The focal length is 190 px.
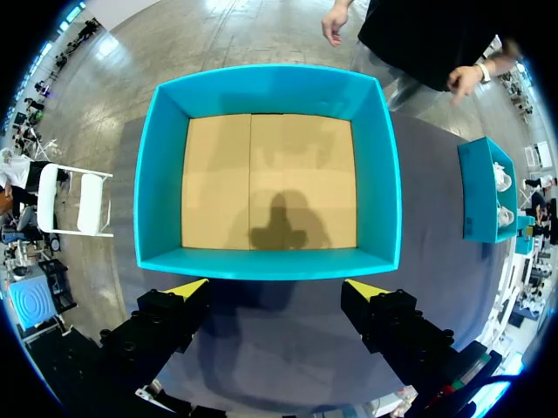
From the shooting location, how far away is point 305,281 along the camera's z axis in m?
0.346

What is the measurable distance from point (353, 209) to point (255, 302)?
0.894ft

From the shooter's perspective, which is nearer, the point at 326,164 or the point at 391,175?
the point at 391,175

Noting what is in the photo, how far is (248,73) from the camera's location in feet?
0.732

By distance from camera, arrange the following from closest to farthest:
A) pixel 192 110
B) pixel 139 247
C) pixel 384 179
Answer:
pixel 139 247
pixel 384 179
pixel 192 110

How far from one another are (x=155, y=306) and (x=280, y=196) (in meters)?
0.297

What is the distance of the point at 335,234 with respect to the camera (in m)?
0.342

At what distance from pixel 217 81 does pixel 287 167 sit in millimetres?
206

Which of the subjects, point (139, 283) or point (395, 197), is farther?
point (139, 283)

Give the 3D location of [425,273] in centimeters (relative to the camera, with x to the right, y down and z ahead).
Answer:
(38.4, 15.6, 34.8)

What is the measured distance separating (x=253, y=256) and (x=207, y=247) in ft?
0.358

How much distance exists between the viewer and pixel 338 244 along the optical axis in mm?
342

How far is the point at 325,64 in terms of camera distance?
1.025 m

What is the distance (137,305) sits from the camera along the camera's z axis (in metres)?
0.348

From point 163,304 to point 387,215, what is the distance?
273 mm

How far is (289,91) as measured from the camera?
26.8 centimetres

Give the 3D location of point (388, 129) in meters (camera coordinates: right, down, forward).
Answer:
(0.158, -0.120, 0.209)

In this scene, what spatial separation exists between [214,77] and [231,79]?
0.028m

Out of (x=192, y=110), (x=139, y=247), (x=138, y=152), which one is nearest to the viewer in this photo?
(x=139, y=247)

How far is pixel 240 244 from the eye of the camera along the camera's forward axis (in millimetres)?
341

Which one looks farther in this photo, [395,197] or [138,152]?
[138,152]

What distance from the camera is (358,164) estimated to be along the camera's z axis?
328mm

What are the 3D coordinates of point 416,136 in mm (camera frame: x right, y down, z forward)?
(363, -202, 350)
